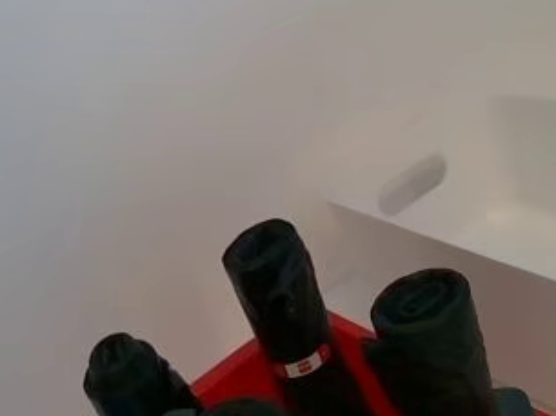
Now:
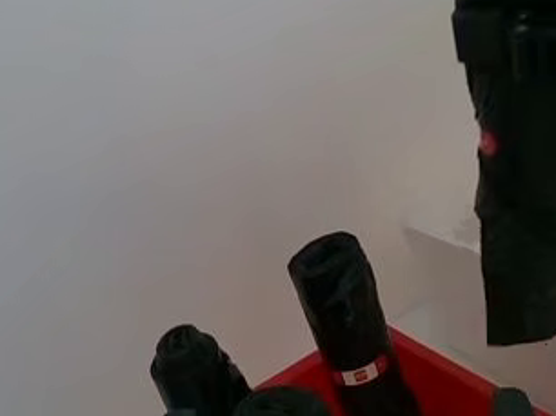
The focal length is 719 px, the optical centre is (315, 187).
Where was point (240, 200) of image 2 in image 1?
[158, 186]
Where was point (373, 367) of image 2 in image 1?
[316, 357]
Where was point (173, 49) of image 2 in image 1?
[76, 27]
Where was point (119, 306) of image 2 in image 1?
[33, 309]
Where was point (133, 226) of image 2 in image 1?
[43, 222]
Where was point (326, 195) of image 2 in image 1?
[247, 174]
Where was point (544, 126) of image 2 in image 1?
moved
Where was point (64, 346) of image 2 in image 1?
out of view
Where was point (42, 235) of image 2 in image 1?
out of view
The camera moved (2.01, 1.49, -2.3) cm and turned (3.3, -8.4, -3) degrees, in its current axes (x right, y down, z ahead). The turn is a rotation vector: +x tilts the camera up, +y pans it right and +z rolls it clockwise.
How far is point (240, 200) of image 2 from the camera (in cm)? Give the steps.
In image 1: (158, 186)
Lens distortion: small
Without the rotation = (158, 186) rotated by (-3.3, 8.4, 3) degrees = (265, 222)
Disparity in x = 265 − 240 = 25 px
Pixels from centre = 265 − 315 = -50 px
Depth = (focal length × move right − pixels from centre × move ahead) ÷ disparity = (719 × 2.01 − (-50) × (-2.3)) ÷ 25 = (1445.19 − 115) ÷ 25 = 1330.19 ÷ 25 = 53.2 cm
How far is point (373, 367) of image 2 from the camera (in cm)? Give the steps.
In image 1: (316, 357)
Lens distortion: small
Without the rotation = (316, 357) rotated by (-3.3, 8.4, 3) degrees = (413, 406)
Disparity in x = 413 − 373 = 40 px
Pixels from centre = 413 − 315 = 98 px
Depth = (focal length × move right − pixels from centre × move ahead) ÷ disparity = (719 × 2.01 − 98 × (-2.3)) ÷ 40 = (1445.19 − (-225.4)) ÷ 40 = 1670.59 ÷ 40 = 41.8 cm
